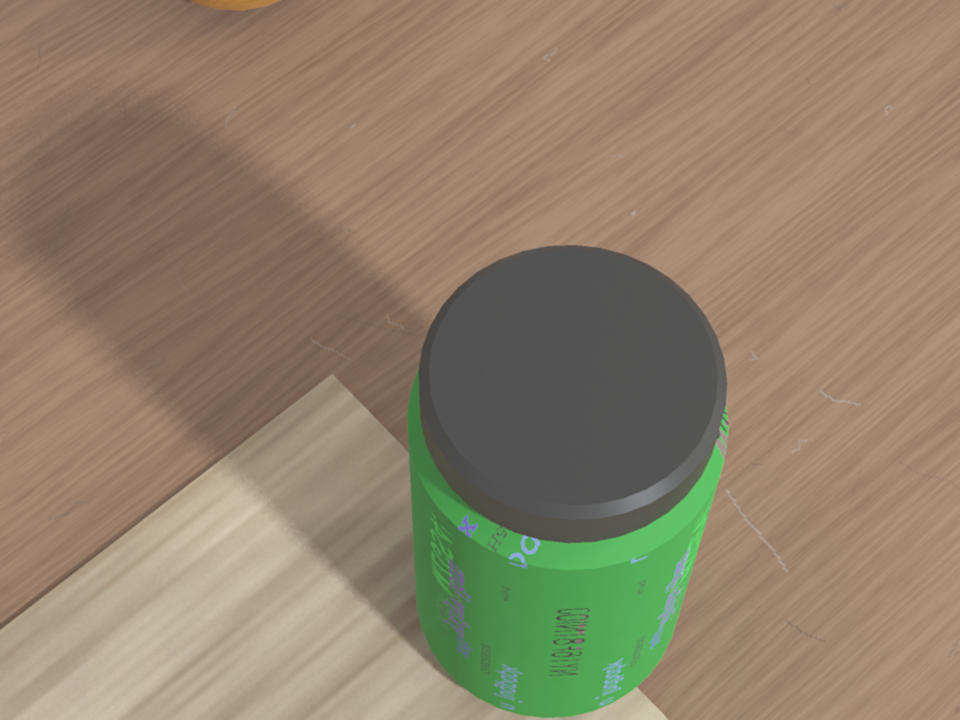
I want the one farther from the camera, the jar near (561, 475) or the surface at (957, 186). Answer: The farther one is the surface at (957, 186).
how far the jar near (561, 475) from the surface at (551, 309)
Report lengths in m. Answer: approx 0.034 meters
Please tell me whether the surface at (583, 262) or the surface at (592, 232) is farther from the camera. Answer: The surface at (592, 232) is further.
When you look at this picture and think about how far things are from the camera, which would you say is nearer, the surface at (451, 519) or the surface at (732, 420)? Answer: Looks like the surface at (451, 519).
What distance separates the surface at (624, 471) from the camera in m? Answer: The depth is 0.344 meters.
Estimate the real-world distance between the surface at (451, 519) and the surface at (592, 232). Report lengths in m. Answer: My estimate is 0.164 meters.
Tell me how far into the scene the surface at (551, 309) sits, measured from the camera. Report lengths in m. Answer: The camera is 0.359 meters from the surface at (551, 309).
